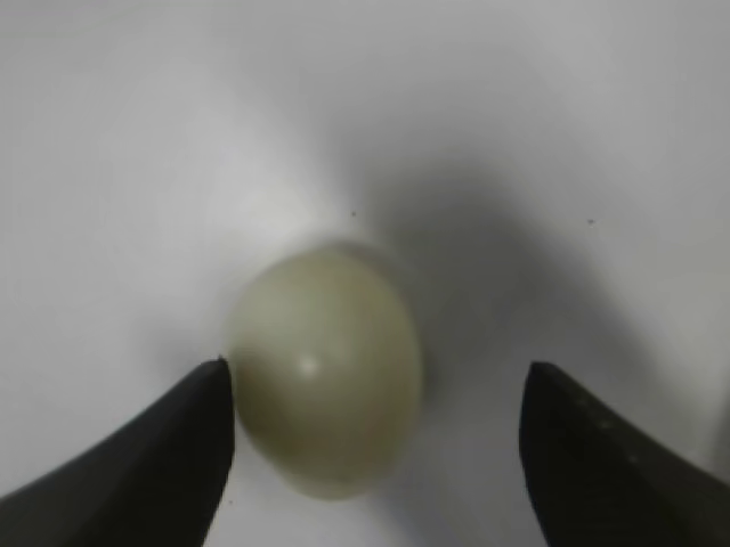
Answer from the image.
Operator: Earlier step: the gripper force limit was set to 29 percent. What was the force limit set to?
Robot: 29 percent
Operator: How far away does the point at (64, 138) sit from the point where this was shot?
Robot: roughly 6.0 inches
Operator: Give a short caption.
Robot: Pale egg between dark gripper fingers
Operator: Distance of the point at (186, 54) from camera < 2.8 inches? True or false?
Robot: false
Operator: Camera distance of the egg located at (325, 372)?
Robot: roughly 4.9 inches
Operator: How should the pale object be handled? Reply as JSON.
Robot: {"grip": "gentle", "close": "slowly", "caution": "may be fragile and could roll"}
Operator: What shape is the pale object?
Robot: It is a rounded oval, slightly narrower at one end, like an egg.
